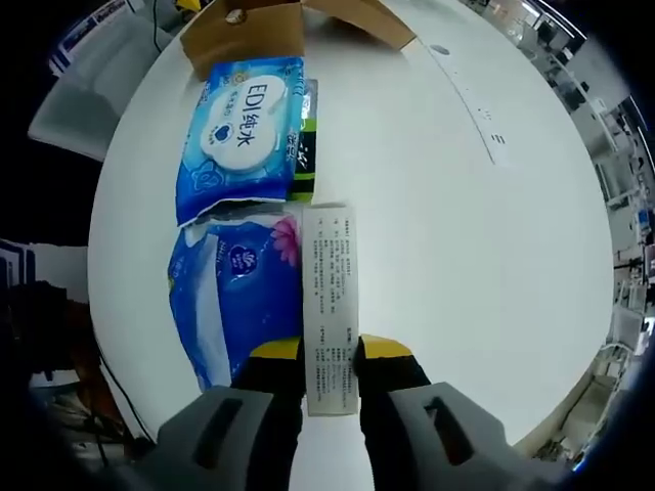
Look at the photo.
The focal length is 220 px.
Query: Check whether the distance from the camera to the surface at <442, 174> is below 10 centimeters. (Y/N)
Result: N
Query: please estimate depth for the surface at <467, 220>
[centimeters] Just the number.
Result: 17.3
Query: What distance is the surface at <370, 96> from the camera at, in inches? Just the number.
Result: 7.7
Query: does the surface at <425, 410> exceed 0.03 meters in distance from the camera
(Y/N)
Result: Y
